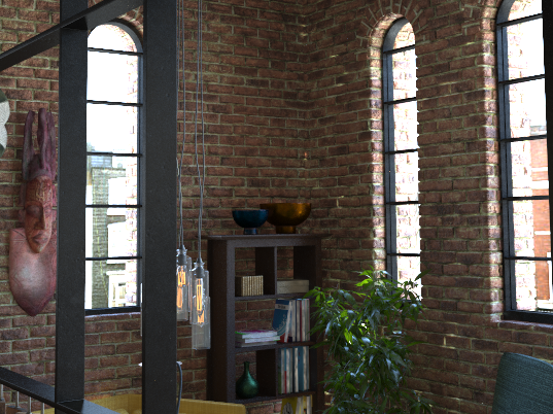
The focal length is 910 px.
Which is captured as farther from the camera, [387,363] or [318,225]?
[318,225]

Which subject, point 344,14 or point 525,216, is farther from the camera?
point 344,14

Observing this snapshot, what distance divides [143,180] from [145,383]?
0.29m

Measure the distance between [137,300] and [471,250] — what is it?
2.02 meters

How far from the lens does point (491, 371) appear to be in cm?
475

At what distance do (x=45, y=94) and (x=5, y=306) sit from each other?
119 centimetres

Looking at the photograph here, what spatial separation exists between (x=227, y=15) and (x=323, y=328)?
2.08 m

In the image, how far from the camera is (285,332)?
564 cm

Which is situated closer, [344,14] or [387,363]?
[387,363]

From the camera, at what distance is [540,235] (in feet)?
15.3

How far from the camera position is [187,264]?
369cm

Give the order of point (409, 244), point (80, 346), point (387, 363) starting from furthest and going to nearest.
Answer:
point (409, 244) > point (387, 363) > point (80, 346)

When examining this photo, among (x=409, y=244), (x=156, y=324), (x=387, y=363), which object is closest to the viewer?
(x=156, y=324)

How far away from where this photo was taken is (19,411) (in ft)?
5.91

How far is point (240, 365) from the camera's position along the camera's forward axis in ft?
19.0

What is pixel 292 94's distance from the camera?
19.9 ft

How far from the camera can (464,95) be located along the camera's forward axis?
4889 millimetres

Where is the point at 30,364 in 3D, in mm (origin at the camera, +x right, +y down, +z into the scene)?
(-1344, 855, 5035)

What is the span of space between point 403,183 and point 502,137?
0.84 m

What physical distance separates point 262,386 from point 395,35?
2.31 metres

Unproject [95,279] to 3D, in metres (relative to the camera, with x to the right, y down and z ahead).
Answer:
(-1.07, 0.42, 5.38)

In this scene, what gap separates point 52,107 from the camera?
5111mm

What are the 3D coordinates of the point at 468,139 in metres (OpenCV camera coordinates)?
(1.03, -0.36, 4.88)
